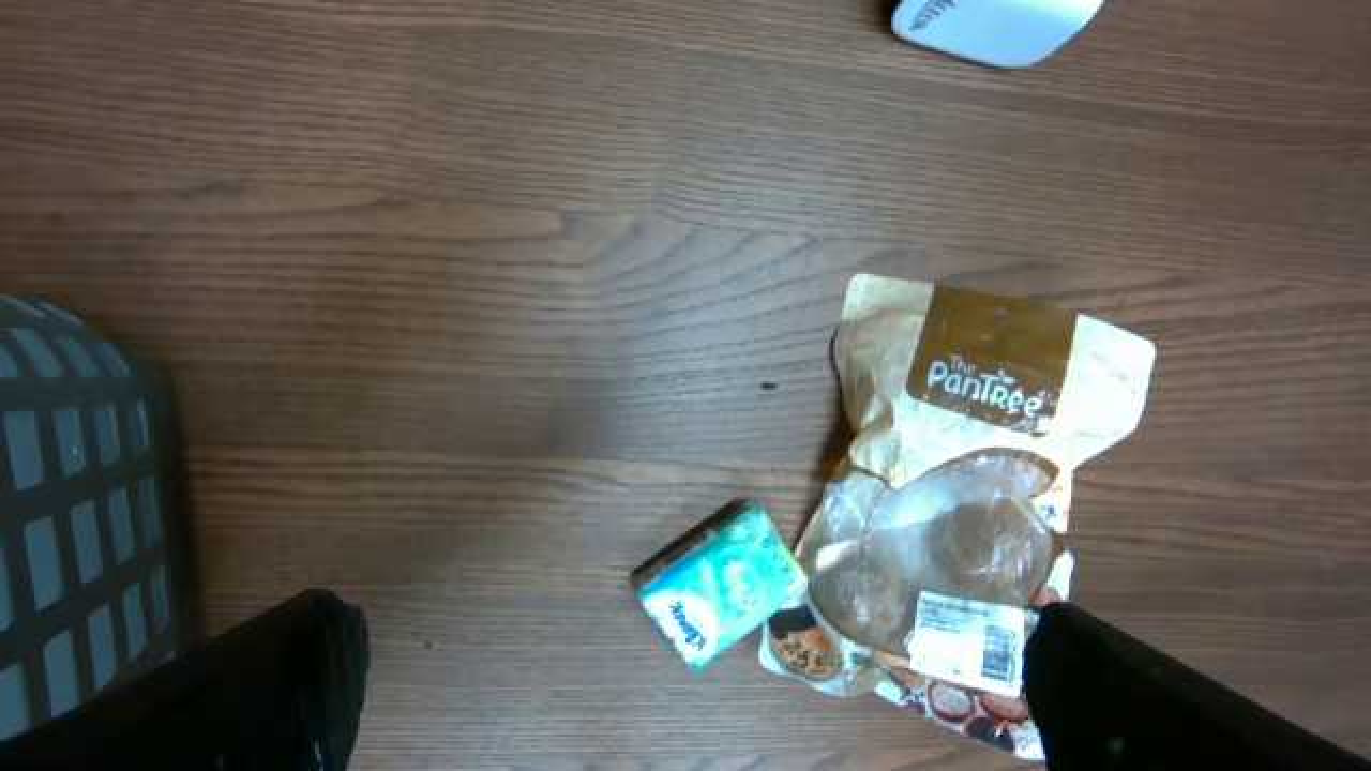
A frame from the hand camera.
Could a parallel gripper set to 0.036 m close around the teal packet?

Nope.

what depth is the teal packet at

0.343 m.

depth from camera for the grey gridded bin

0.231 m.

